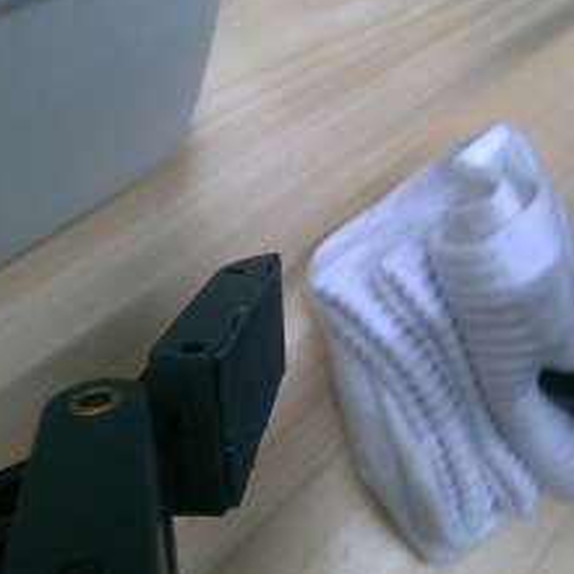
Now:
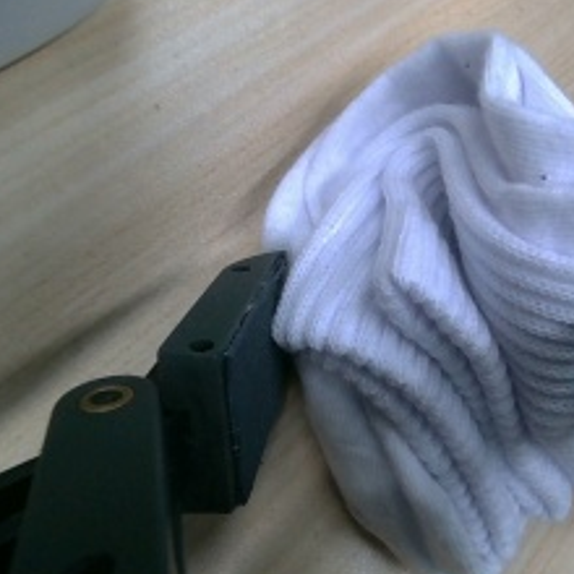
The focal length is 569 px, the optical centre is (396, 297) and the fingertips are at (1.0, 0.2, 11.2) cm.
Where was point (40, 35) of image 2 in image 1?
[120, 182]
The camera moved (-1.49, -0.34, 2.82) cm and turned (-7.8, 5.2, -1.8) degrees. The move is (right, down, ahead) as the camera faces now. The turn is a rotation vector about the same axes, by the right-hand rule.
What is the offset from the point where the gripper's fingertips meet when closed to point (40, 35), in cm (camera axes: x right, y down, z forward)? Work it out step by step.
In image 1: (120, 182)
Lens distortion: small
Without the rotation = (120, 182) rotated by (7.8, -5.2, 1.8) degrees = (45, 80)
Parallax in y = 80 - 35 = 45 px
Pixels from centre = 80 - 297 = -217 px
Depth = (focal length * move down - pixels from centre * move ahead) / parallax = (569 * (-0.34) - (-217) * 2.82) / 45 = (-193.46 - (-611.94)) / 45 = 418.48 / 45 = 9.3 cm
Right of the camera = (x - centre x) * depth / focal length = (40 - 396) * 9.3 / 569 = -5.8 cm
Down from the camera = (y - centre y) * depth / focal length = (35 - 297) * 9.3 / 569 = -4.3 cm
From the fingertips = (right, down, depth) - fingertips = (-5.8, -4.3, 9.3) - (1.0, 0.2, 11.2) = (-6.8, -4.5, -1.9) cm
Would closing now pinch that exact spot? no
